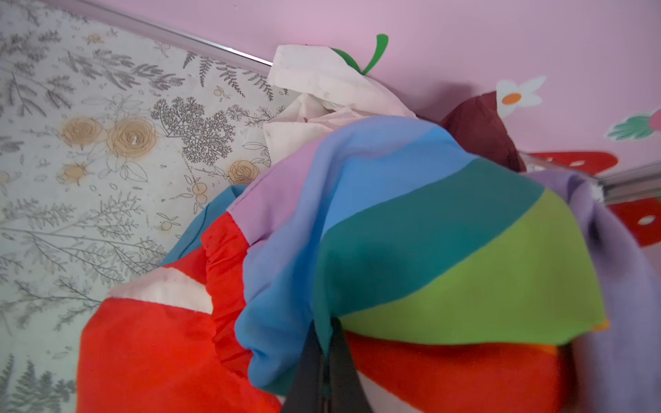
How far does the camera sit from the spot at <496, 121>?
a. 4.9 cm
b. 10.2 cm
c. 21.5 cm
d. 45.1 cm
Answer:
c.
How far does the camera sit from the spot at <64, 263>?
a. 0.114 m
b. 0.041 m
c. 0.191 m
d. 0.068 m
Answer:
c.
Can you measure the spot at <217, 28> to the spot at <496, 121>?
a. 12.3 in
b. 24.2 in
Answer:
a.
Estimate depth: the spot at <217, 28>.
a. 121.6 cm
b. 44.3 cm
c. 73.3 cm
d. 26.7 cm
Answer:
d.
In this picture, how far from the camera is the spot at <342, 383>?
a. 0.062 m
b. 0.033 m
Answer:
a.
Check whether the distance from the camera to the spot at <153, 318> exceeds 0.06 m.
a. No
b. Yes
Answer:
b.
